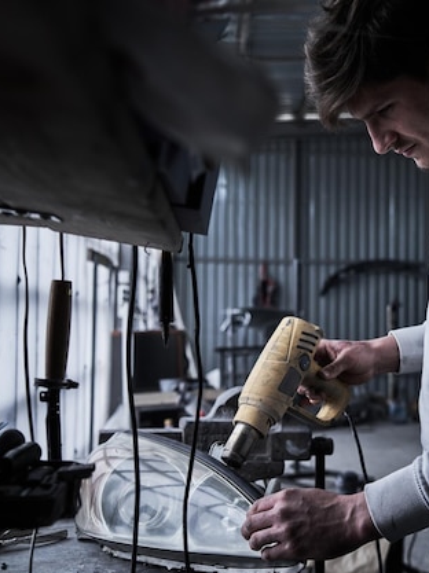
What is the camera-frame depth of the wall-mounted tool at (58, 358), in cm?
112.1
